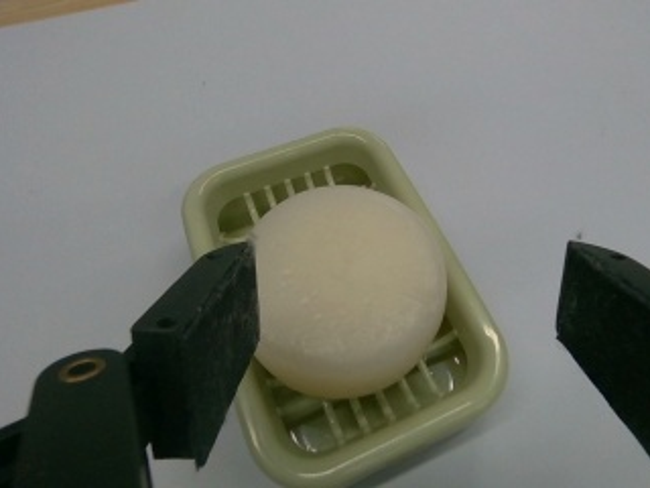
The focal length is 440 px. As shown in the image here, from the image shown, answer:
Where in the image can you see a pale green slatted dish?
[470,336]

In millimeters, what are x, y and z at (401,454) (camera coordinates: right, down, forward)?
(22, 60, 125)

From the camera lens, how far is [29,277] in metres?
0.193

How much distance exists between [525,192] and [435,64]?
9.4 cm

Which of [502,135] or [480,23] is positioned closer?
[502,135]

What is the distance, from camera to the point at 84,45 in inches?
10.44

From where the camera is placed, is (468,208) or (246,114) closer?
(468,208)

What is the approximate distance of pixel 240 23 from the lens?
26.9 centimetres

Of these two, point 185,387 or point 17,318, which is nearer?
point 185,387

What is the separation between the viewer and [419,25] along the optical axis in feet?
0.857

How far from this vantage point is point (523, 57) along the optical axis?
0.244 meters

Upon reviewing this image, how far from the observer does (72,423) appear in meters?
0.057

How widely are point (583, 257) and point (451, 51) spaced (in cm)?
20.0

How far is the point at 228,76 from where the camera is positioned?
9.73 inches

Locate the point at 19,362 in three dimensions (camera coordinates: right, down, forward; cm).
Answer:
(-11.5, 4.5, 17.5)

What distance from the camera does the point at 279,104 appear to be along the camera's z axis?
0.770ft

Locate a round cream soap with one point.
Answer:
(348,299)

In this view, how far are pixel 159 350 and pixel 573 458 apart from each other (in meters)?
0.147

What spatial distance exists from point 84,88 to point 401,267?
0.211 metres
